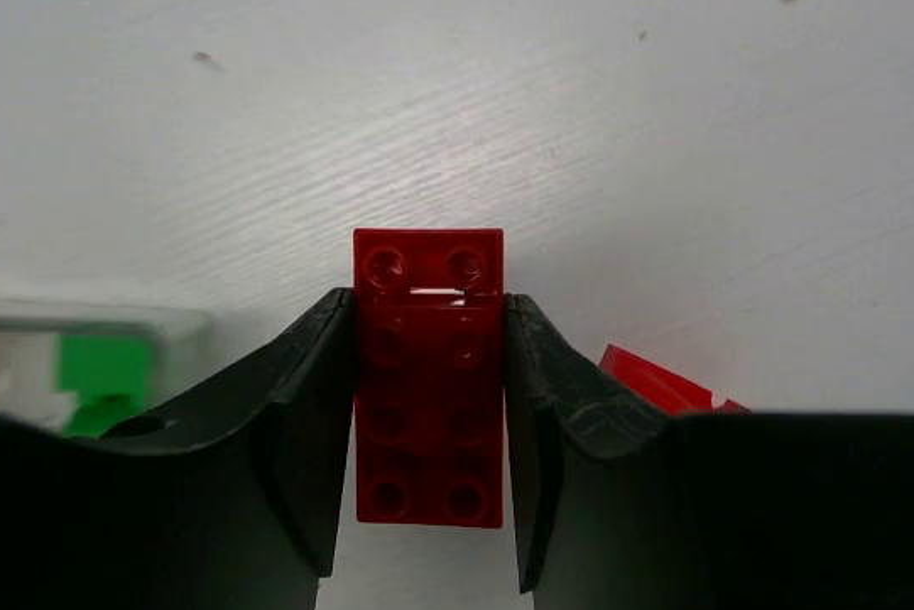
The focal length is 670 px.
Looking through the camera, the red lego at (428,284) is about 14 centimeters away.
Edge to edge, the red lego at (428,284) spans 3 centimeters.
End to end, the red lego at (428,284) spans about 6 centimeters.
